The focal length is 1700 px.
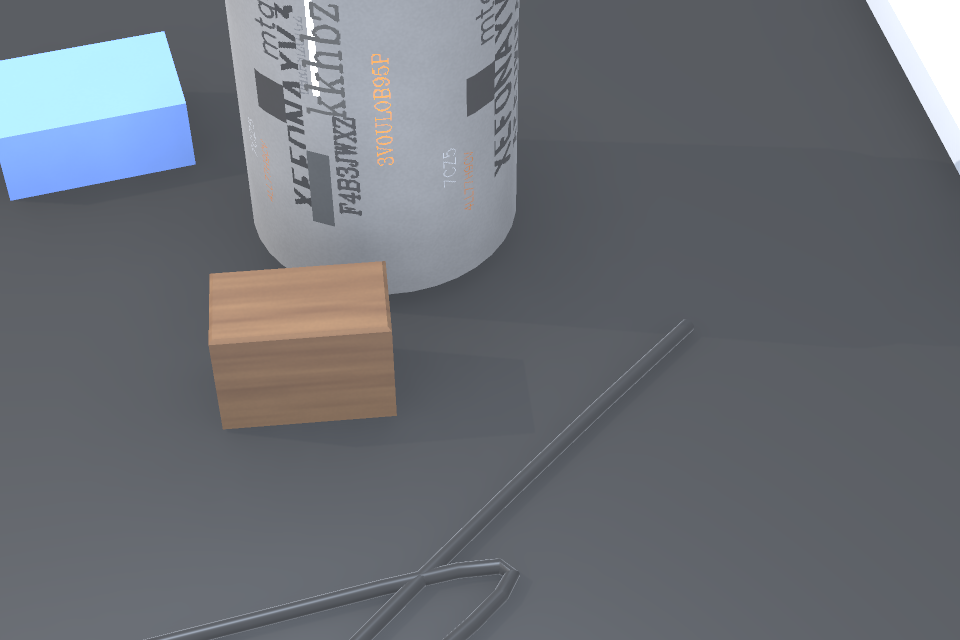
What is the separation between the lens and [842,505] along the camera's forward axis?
0.388m

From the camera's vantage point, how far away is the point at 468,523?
38.0 cm

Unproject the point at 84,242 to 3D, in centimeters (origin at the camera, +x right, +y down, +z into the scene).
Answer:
(-10.5, -2.1, 45.0)

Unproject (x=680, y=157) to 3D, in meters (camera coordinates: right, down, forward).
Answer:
(0.056, -0.045, 0.474)

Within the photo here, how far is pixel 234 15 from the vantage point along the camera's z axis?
1.278 ft

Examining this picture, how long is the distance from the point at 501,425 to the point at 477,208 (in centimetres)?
5.5

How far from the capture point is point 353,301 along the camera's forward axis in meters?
0.391

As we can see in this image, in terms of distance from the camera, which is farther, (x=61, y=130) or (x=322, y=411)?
(x=61, y=130)

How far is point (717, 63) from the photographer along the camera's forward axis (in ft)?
1.653

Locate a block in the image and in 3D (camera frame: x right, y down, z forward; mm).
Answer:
(302, 344), at (-40, 6, 385)

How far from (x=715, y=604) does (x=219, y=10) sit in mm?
256

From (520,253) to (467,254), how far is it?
0.074 feet

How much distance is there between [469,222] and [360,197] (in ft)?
0.103

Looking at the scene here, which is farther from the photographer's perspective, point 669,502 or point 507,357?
point 507,357

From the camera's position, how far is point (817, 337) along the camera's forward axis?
42.5 cm

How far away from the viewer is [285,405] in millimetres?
399

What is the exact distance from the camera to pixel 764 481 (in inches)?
15.46

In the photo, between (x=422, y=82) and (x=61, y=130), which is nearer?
(x=422, y=82)
